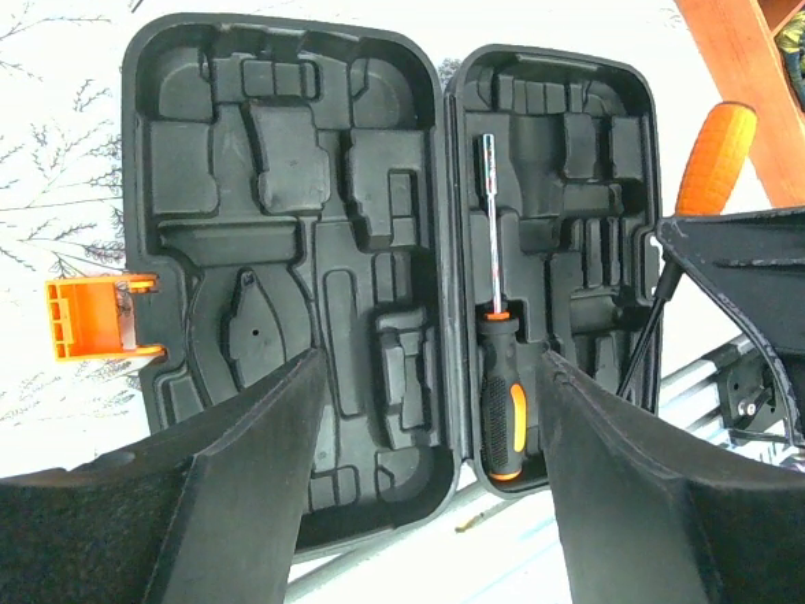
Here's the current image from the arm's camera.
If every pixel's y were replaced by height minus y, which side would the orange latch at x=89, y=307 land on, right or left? left
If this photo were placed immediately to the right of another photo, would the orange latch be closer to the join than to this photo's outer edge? yes
